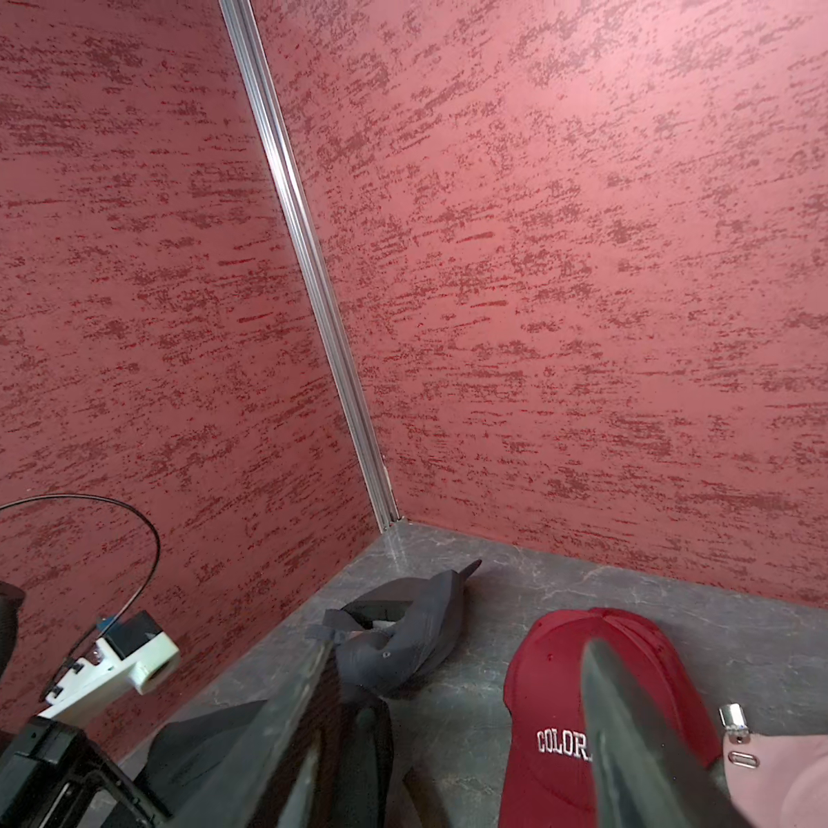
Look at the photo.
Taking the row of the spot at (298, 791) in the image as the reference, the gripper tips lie above it.
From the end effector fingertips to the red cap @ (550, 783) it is 401 millimetres.
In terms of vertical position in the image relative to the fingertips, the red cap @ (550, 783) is further down.
